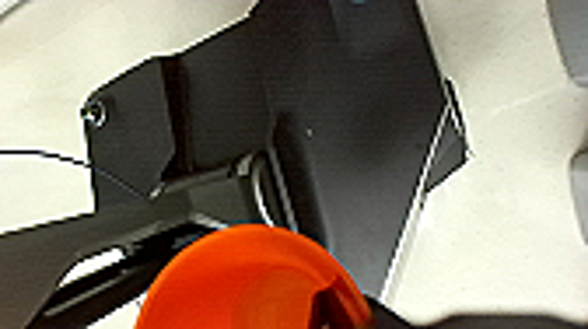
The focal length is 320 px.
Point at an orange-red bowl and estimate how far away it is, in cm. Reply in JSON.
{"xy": [250, 281], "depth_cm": 16.1}
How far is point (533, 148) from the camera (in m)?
0.603
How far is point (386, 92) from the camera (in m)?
0.408
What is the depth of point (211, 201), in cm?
35.7
